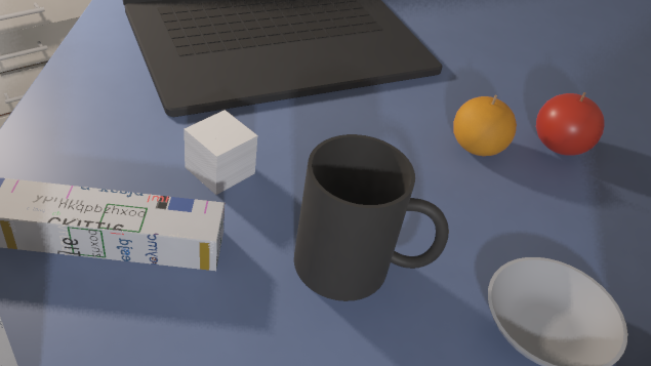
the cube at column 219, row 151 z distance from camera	57 cm
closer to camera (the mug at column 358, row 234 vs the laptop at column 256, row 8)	the mug
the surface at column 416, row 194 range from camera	63 cm
